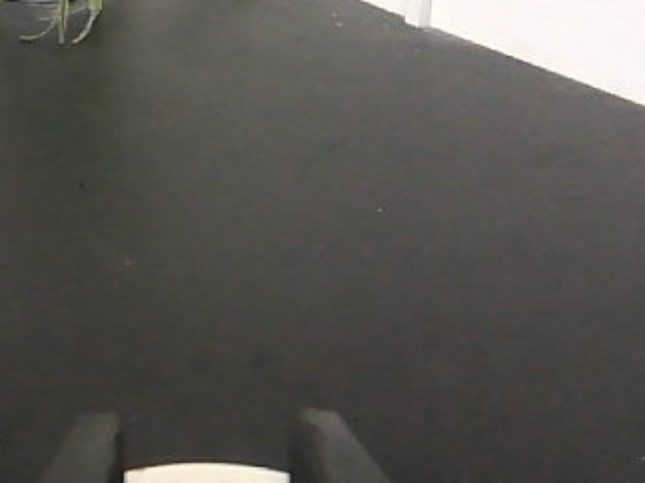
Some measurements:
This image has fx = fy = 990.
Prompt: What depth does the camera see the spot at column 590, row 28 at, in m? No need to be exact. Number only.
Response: 0.98

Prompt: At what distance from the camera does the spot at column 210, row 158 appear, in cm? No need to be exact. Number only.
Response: 79

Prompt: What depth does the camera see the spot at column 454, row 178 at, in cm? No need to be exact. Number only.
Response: 78

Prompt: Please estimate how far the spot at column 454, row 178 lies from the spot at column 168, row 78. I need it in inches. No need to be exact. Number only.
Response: 13

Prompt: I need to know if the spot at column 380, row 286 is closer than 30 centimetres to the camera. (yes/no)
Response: no

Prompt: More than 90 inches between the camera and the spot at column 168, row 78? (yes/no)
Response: no

